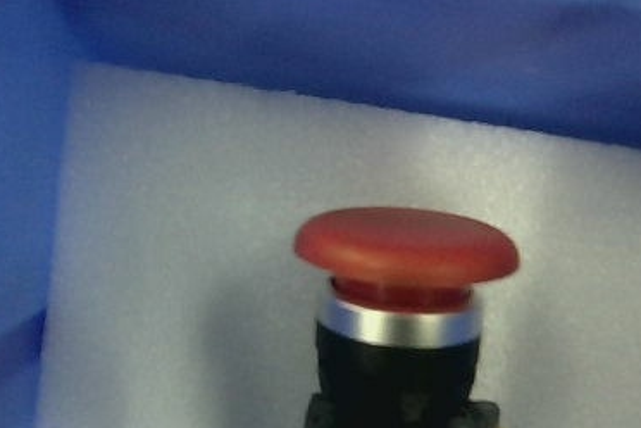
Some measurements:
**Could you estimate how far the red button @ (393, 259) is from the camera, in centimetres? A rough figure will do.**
12 centimetres

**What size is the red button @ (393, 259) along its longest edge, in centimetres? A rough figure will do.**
4 centimetres

